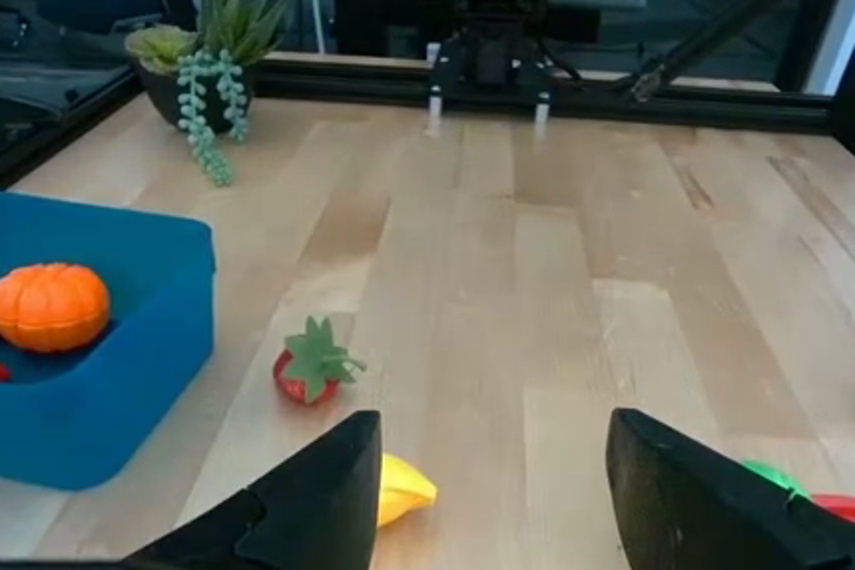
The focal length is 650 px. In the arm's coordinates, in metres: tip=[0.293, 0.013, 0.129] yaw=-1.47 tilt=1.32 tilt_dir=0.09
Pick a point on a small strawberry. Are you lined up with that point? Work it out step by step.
Small strawberry: pixel (311, 363)
Spot straight below the gripper: below the image
Error right in the image ≈ -0.060 m
Error up in the image ≈ 0.156 m
Image right, in the arm's axes = (cos(yaw), sin(yaw)) = (cos(-1.47), sin(-1.47)) = (0.101, -0.995)
Image up, in the arm's axes = (-sin(yaw), cos(yaw)) = (0.995, 0.101)
Move = error right × image right + error up × image up = -0.060 × (0.101, -0.995) + 0.156 × (0.995, 0.101) = (0.149, 0.075) m
Goal = tip + move = (0.293, 0.013) + (0.149, 0.075) = (0.442, 0.088) m
Length of the move = √(0.149² + 0.075²) = 0.167 m
Lined up (within 0.02 m)? 0.167 ≥ 0.02, so no
